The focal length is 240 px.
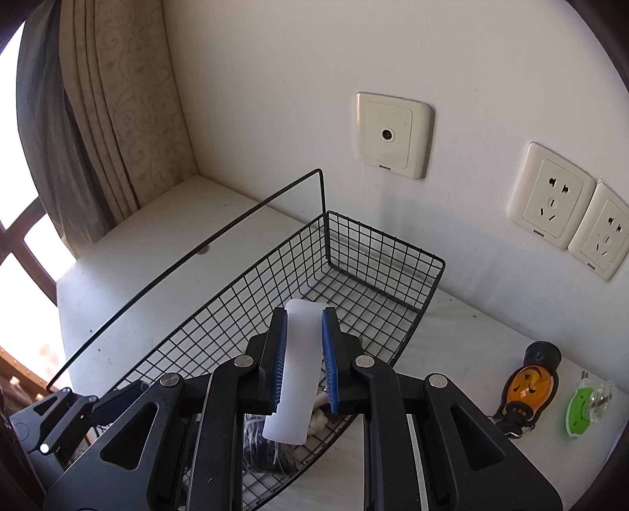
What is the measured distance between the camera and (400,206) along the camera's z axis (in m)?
0.271

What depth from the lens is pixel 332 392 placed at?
0.233ft

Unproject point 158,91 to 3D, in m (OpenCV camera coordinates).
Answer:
(-0.334, -0.379, 0.390)

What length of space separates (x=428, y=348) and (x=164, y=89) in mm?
697

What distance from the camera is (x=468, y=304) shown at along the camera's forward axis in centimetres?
27.0

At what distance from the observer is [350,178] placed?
0.296 meters

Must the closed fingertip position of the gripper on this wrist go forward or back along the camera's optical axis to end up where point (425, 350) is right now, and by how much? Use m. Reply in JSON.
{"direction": "forward", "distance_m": 0.105}

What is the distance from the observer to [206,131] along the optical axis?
0.449 meters

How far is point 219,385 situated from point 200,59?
0.510 metres

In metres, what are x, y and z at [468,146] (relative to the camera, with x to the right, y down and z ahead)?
(0.154, -0.101, 0.172)

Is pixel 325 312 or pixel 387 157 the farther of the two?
pixel 387 157

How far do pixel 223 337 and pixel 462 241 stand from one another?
1.002 ft

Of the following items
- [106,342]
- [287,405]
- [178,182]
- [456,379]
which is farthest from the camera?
[178,182]

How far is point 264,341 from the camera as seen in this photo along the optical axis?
93 millimetres

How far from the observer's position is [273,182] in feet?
1.354

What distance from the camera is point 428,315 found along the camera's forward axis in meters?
0.264

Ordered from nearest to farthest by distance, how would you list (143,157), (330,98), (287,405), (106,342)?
(287,405) < (330,98) < (106,342) < (143,157)

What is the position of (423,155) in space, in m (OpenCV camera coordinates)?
(0.122, -0.101, 0.209)

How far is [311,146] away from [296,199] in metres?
0.108

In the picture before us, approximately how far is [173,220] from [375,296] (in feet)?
1.376

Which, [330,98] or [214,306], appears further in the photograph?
[214,306]

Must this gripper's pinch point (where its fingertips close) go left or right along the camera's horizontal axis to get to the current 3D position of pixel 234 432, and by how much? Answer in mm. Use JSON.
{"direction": "left", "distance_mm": 19}

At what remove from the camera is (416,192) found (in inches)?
9.61

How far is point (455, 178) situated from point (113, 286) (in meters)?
0.541

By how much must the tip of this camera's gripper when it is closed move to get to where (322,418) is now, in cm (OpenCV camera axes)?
(1.7, 11.4, 5.7)

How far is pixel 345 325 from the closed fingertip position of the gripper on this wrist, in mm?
158

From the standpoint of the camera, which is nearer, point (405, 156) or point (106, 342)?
point (405, 156)
